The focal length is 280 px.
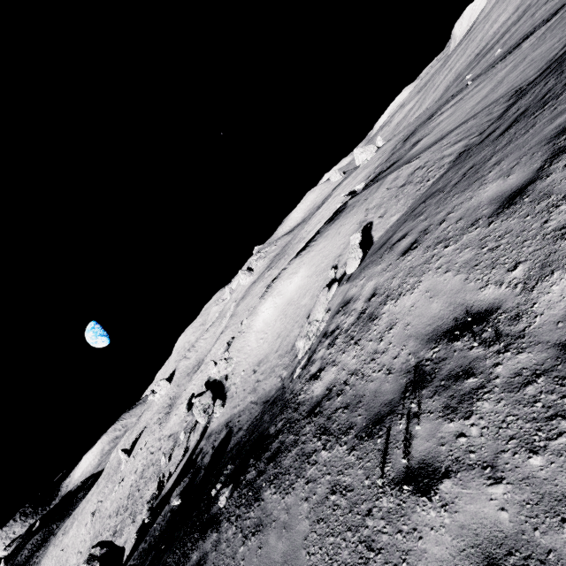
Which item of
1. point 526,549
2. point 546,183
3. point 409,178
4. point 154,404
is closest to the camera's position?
point 526,549

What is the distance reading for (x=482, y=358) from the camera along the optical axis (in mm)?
3219

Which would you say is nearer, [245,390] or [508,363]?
[508,363]

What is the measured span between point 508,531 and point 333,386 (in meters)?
3.92

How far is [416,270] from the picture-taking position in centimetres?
555

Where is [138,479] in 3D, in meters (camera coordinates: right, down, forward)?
(-18.35, 24.97, 35.91)

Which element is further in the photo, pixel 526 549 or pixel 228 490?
pixel 228 490

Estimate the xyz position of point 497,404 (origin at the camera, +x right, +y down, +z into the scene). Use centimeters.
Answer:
(205, 116, 271)

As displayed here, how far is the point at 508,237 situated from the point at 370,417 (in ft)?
10.7

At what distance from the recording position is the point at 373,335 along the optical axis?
5570 mm

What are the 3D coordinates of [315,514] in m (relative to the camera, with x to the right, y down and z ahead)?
(0.43, 3.10, 3.79)

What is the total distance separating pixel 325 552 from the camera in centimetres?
322

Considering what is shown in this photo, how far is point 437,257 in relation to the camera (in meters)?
5.21

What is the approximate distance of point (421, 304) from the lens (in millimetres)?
4770

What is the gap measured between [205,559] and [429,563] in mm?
5050

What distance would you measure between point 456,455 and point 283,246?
172 feet

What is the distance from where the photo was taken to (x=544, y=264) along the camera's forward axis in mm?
3221

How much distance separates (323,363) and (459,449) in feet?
14.1

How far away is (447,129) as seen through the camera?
1388cm

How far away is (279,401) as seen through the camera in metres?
8.91

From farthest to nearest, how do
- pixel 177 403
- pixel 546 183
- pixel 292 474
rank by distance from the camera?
pixel 177 403, pixel 292 474, pixel 546 183

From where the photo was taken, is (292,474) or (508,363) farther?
(292,474)

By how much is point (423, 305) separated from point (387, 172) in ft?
44.5
